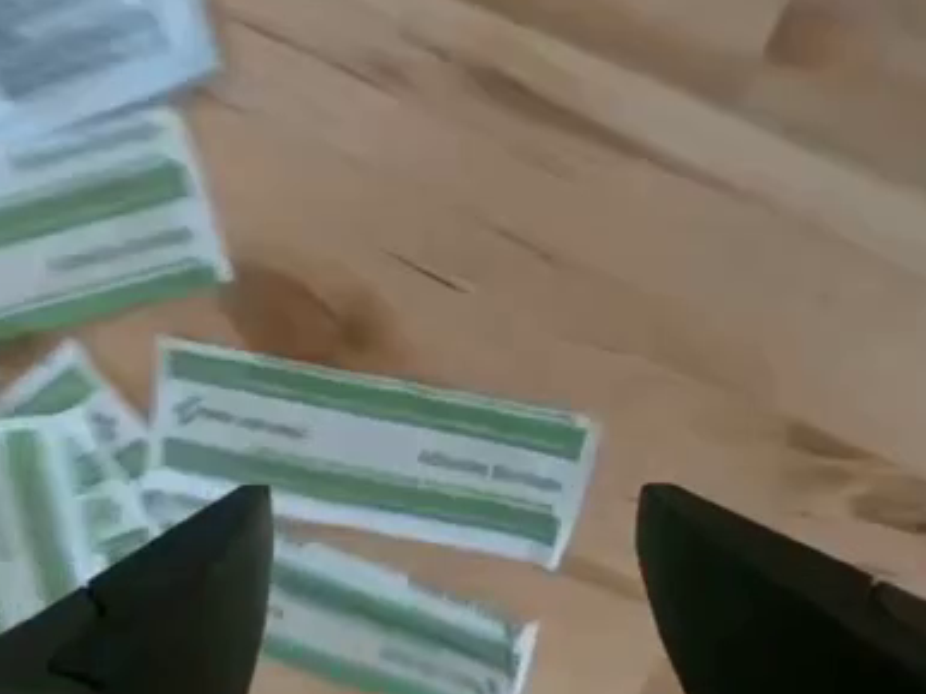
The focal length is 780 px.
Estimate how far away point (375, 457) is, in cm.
16.1
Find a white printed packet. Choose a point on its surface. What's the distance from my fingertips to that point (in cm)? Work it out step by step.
Where the fingertips would meet: pixel (468, 514), depth ~ 10.9 cm
White printed packet: pixel (387, 455), depth ~ 16.0 cm
Ahead = object depth - fingertip depth = 16.0 - 10.9 = 5.1 cm
Right of the fingertips ~ -1.2 cm
Down from the fingertips ~ -0.3 cm
Distance = sqrt(ahead**2 + right**2 + down**2) = sqrt(5.1**2 + (-1.2)**2 + (-0.3)**2) = 5.2 cm
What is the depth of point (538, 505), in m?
0.160
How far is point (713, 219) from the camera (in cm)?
13.8
